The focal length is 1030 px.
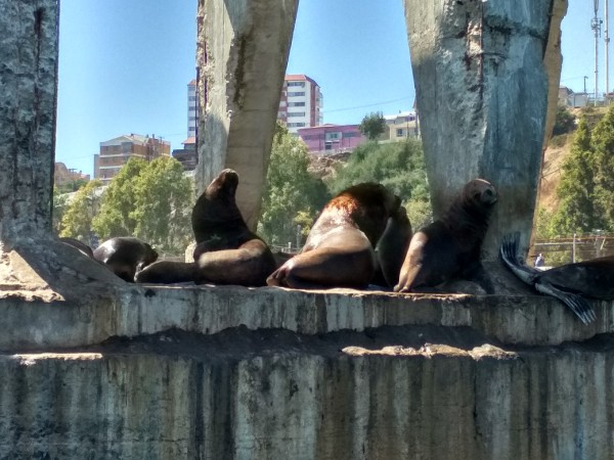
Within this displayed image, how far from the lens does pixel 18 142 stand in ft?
20.6

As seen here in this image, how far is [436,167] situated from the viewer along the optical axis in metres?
8.98

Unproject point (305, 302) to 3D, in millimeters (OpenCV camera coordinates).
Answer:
(-10, 480, 6824)

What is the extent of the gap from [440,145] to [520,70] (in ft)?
3.04

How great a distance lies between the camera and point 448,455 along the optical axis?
6.78 m

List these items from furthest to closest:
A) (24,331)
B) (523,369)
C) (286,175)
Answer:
(286,175) → (523,369) → (24,331)

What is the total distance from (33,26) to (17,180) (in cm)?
98

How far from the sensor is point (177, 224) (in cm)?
6053

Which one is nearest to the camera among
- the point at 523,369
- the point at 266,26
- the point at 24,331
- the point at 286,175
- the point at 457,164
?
the point at 24,331

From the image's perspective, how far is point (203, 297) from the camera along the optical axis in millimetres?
6461

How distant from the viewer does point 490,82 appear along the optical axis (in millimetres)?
8555

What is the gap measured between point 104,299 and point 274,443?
4.44 feet

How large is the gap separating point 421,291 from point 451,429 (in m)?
1.50

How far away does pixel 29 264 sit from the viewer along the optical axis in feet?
20.4

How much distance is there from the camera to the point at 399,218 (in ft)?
32.8

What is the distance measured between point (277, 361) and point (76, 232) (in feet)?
237

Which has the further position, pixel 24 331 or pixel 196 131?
pixel 196 131

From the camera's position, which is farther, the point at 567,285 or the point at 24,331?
the point at 567,285

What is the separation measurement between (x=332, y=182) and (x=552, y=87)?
6166 cm

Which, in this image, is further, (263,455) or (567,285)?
(567,285)

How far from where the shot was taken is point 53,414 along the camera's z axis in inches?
222

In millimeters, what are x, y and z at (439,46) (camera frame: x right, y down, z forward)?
(1138, -1577, 8805)

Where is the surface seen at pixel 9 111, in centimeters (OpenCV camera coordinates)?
(-181, -72, 626)
